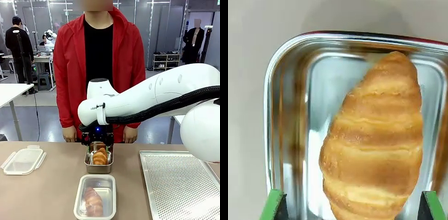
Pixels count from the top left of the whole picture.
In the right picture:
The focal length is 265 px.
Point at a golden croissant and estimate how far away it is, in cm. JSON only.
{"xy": [373, 144], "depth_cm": 14.9}
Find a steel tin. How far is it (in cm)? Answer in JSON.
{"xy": [285, 86], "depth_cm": 15.6}
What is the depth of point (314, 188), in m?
0.213
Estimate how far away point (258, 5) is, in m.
0.172
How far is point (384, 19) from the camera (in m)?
0.175
